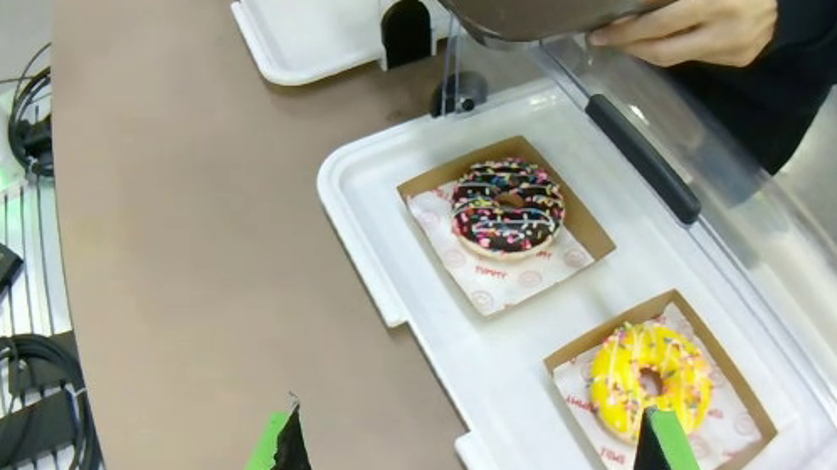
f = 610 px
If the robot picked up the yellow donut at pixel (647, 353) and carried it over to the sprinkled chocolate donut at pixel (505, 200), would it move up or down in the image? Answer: up
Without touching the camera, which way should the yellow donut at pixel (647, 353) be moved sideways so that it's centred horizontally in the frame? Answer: left
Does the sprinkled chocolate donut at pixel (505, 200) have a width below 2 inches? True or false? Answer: False.
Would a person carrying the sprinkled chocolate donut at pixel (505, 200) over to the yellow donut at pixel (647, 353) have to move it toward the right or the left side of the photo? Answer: right
